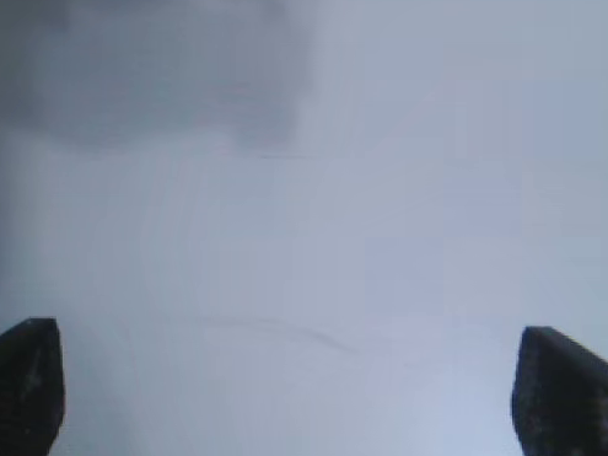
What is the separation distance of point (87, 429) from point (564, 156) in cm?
24.4

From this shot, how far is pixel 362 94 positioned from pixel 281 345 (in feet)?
0.387

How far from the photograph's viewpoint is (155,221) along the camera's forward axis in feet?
0.914

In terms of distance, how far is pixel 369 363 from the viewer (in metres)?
0.284

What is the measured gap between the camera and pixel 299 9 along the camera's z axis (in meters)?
0.276

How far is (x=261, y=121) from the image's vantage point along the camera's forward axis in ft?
0.912

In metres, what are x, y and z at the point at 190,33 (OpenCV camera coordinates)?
(-0.050, -0.086, 0.275)

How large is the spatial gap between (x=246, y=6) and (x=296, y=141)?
63 millimetres

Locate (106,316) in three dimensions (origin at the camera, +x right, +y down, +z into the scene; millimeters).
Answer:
(-88, 39, 281)

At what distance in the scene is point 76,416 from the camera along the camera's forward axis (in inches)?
11.13

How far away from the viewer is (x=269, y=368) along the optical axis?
283 millimetres

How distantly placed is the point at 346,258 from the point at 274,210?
39 mm

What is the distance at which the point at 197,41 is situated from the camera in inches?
10.83

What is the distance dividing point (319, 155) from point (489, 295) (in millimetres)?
97

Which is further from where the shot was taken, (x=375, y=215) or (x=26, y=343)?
(x=375, y=215)

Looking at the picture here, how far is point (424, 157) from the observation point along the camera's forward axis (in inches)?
11.05

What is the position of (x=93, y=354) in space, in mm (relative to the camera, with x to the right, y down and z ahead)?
(-93, 56, 282)

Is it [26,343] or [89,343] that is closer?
[26,343]

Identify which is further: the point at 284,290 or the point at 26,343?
the point at 284,290

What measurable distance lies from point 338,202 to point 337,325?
0.055m

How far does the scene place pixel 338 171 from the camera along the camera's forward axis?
0.917ft
